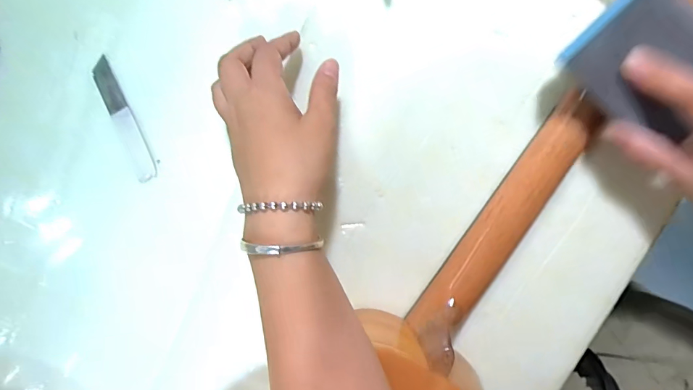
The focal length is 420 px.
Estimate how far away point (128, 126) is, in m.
0.338
